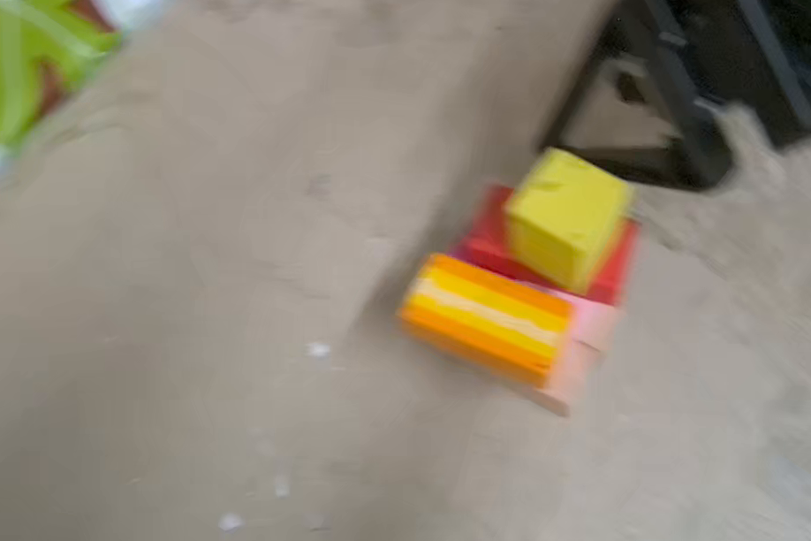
Taking x to grow rightward, would the offset dx = x_object - x_centre for the yellow cube at (570, 203) be positive or negative? Answer: positive
Does a leftward nudge carry the yellow cube at (570, 203) toward the centre or away from the centre of the image? Answer: toward the centre
If you convert top-origin pixel y to y-up coordinates using y' = height - y, which has the larger y', the orange block at (487, 317) or the yellow cube at (570, 203)? Answer: the yellow cube
